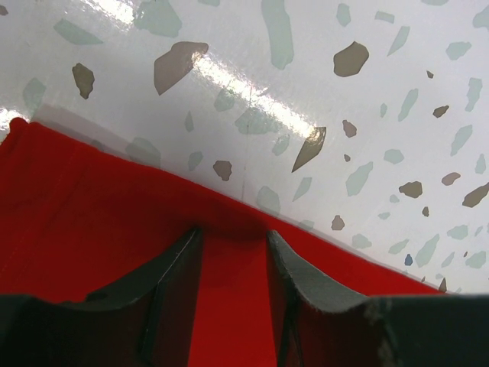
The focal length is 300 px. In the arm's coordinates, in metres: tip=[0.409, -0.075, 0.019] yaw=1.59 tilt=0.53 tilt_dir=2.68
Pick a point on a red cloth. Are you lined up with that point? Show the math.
Red cloth: at (87, 214)
Spot straight below the gripper: (231, 232)
Offset right in the picture ≈ -0.063 m
Offset up in the picture ≈ 0.019 m
Picture right, in the arm's axes = (cos(yaw), sin(yaw)) = (cos(1.59), sin(1.59)) = (-0.019, 1.000)
Picture up, in the arm's axes = (-sin(yaw), cos(yaw)) = (-1.000, -0.019)
Move = offset right × picture right + offset up × picture up = -0.063 × (-0.019, 1.000) + 0.019 × (-1.000, -0.019) = (-0.018, -0.063) m
Target = tip + move = (0.409, -0.075) + (-0.018, -0.063) = (0.391, -0.138) m
Distance to move = √((-0.018)² + (-0.063)²) = 0.066 m
Lined up (within 0.02 m)? 0.066 ≥ 0.02, so no
